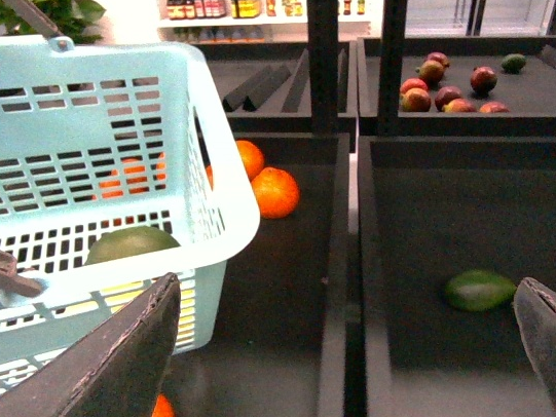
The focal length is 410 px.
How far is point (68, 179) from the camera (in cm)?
46.4
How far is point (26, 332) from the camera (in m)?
0.24
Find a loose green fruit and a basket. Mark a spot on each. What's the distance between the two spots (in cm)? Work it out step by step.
Loose green fruit: at (479, 290), depth: about 55.1 cm
Basket: at (118, 184), depth: about 48.5 cm
Gap in the image plane: about 47.7 cm
Depth gap = 55.1 - 48.5 = 6.6 cm
Distance = sqrt(gap in the image plane^2 + depth gap^2) = sqrt(47.7^2 + 6.6^2) = 48.2 cm
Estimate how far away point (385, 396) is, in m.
0.39
